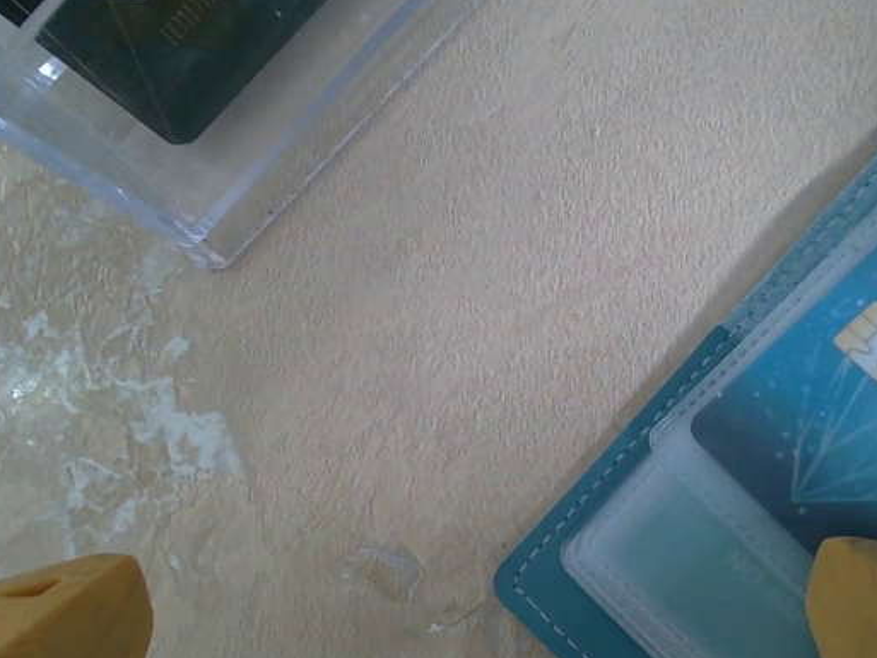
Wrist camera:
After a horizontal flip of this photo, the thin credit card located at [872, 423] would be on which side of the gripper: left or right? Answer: left
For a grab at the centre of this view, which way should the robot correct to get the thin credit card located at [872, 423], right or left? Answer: right
